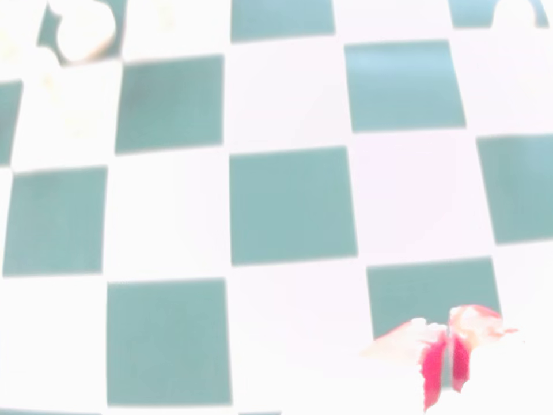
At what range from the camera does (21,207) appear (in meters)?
0.21

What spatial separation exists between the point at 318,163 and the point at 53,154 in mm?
85

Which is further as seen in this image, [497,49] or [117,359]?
[497,49]

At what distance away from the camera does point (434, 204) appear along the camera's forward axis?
0.20 m

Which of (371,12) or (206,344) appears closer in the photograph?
(206,344)

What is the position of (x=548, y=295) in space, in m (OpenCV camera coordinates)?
(0.074, 0.025, 0.185)

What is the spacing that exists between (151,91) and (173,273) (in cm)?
6.4

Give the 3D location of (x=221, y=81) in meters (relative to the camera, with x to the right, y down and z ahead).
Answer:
(-0.018, -0.040, 0.223)

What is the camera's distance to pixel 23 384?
0.18 metres

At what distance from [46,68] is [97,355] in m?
0.08

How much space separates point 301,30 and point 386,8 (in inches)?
1.19

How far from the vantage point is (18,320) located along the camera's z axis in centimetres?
19.1

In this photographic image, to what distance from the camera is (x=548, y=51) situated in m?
0.22

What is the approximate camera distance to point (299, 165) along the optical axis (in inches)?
8.19

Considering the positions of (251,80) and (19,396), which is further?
(251,80)

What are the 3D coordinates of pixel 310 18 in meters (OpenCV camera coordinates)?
(0.010, -0.064, 0.233)

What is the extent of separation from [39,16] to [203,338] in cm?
14.1

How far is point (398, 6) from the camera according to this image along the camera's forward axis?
234 millimetres

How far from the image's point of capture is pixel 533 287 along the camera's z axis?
0.19 metres

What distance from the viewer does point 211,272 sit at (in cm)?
19.5
